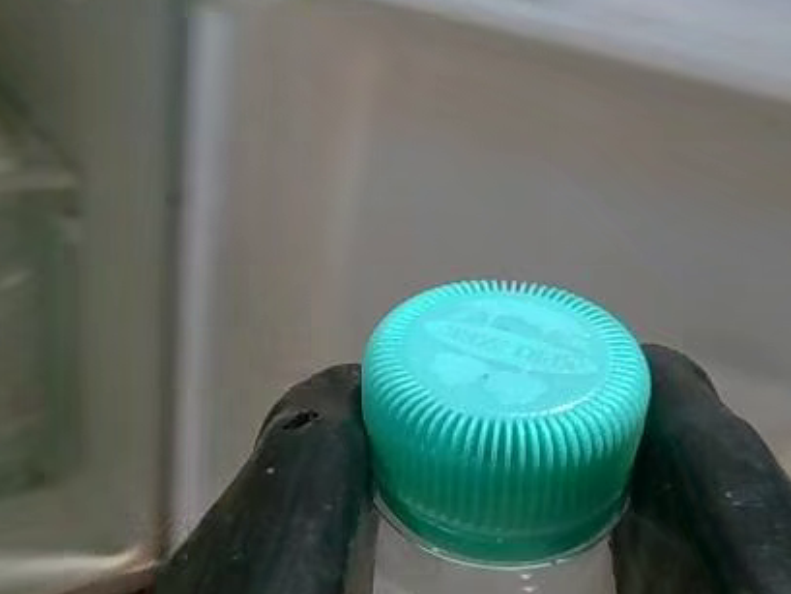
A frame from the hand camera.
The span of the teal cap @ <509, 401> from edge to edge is 0.029 meters.
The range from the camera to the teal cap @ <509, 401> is 0.077 meters.
